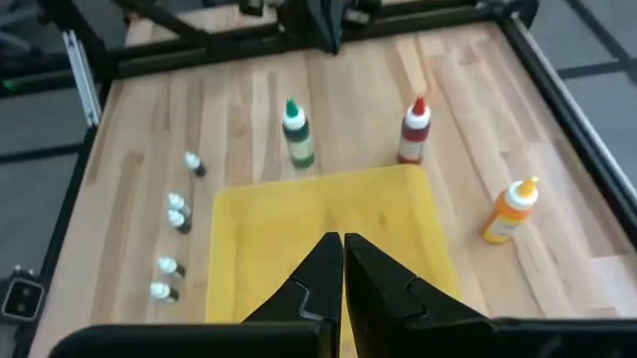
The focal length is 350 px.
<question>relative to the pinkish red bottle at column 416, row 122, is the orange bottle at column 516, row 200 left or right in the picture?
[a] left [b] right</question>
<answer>b</answer>
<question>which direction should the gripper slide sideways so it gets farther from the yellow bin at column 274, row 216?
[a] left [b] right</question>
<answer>b</answer>
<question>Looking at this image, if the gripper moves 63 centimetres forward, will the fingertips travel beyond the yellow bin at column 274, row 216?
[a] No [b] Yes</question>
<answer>b</answer>
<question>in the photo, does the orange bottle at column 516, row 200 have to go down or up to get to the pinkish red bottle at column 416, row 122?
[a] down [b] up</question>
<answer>b</answer>
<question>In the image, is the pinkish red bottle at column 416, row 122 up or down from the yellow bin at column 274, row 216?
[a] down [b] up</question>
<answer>b</answer>
